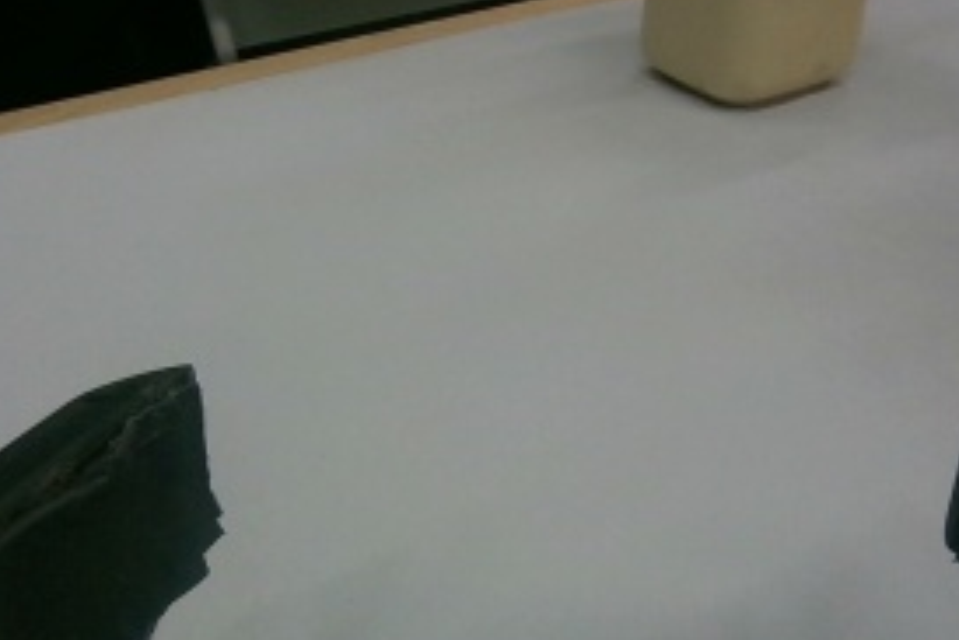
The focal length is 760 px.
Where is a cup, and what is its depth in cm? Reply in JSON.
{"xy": [761, 19], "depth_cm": 31.9}
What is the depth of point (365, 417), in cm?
21.0
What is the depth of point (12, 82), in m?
1.527
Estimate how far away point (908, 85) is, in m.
0.362
